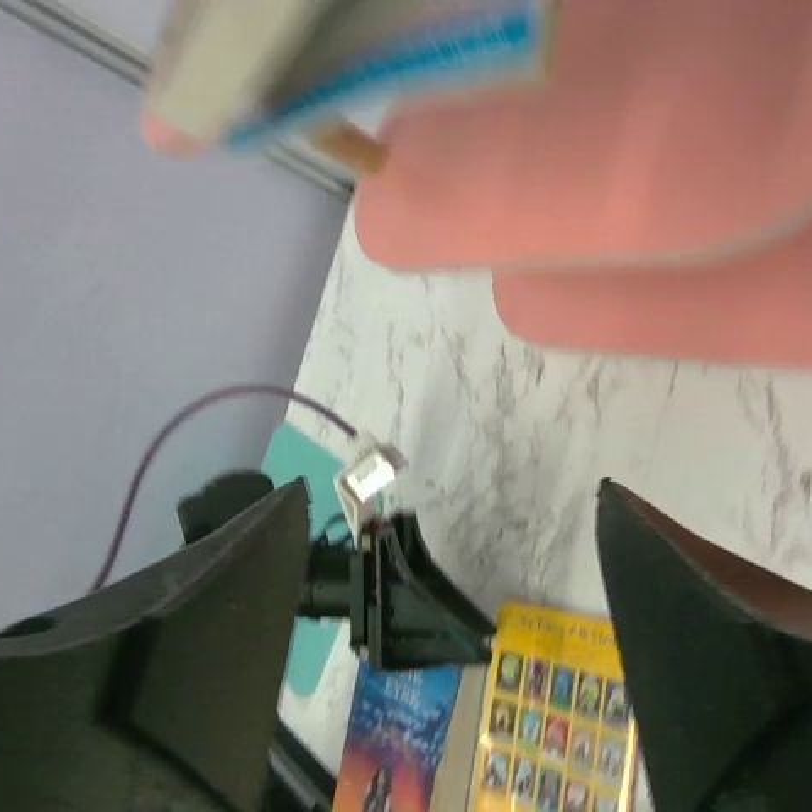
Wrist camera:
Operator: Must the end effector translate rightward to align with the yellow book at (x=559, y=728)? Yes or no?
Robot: yes
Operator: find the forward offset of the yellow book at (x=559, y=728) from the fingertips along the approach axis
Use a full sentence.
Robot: Along the tool axis, the yellow book at (x=559, y=728) sits beyond the tool tip by 0.054 m.
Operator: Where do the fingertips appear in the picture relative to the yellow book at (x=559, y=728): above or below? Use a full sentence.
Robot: In the picture, the fingertips are above the yellow book at (x=559, y=728).
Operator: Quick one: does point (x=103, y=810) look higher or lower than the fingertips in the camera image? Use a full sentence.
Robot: Point (x=103, y=810) is lower in the camera image.
